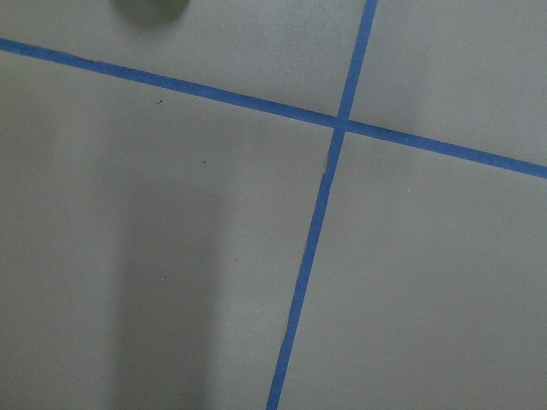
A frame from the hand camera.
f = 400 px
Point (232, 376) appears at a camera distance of 0.359m.
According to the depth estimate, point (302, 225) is 0.351m from the camera.
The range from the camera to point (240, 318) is 0.356m.
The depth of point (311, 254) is 0.353m.
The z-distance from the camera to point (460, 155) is 0.348m.
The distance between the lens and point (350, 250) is 0.353m.
